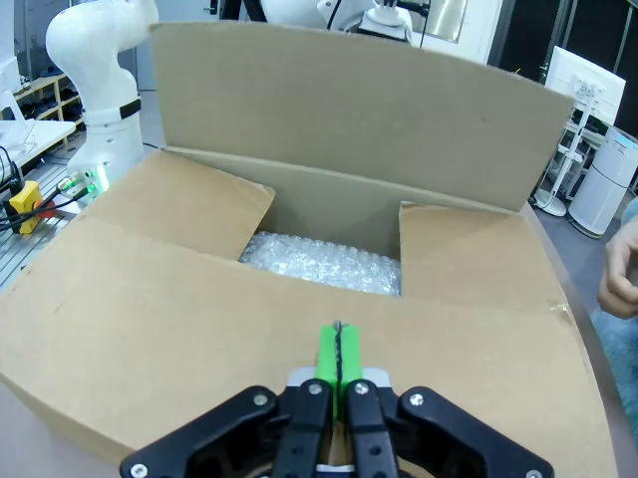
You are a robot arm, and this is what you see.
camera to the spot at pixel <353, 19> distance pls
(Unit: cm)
34 centimeters
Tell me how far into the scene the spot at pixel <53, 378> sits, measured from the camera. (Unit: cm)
12 centimeters
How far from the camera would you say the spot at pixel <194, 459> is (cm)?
7 centimeters
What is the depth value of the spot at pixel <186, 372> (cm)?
14 centimeters
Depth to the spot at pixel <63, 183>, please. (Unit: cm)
55 centimeters
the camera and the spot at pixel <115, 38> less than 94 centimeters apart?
Yes
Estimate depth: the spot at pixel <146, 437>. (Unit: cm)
12 centimeters
